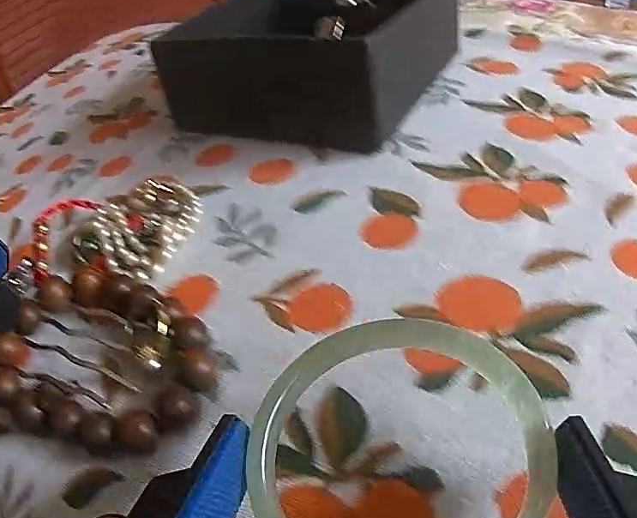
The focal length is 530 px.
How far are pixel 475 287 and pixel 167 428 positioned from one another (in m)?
0.108

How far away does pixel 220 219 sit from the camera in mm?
222

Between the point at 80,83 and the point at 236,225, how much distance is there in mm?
293

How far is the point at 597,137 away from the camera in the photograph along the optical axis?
0.224m

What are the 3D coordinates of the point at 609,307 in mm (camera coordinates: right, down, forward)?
(95, 15, 153)

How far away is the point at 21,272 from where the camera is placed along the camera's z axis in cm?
19.6

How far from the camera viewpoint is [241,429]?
11.4 centimetres

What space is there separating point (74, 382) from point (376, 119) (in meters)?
0.161

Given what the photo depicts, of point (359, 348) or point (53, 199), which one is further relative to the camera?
point (53, 199)

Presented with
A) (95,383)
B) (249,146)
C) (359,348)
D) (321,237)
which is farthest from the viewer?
(249,146)

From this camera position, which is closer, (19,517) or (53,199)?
(19,517)

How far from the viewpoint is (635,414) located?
0.408 feet

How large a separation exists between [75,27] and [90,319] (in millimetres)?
1008

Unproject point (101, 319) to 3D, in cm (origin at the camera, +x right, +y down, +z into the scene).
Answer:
(-8.3, 2.2, 18.9)

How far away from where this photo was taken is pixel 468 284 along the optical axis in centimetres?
17.1

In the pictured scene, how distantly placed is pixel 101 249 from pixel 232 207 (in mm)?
59

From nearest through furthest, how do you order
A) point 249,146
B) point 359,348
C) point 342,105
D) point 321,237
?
point 359,348 < point 321,237 < point 342,105 < point 249,146

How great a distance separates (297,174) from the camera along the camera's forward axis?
23.6 centimetres

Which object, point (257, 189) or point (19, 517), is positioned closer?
point (19, 517)

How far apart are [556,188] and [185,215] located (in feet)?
0.515

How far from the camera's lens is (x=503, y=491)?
0.390 feet

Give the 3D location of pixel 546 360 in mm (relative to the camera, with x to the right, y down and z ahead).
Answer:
(67, 30, 144)

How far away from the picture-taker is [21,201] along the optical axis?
10.86 inches
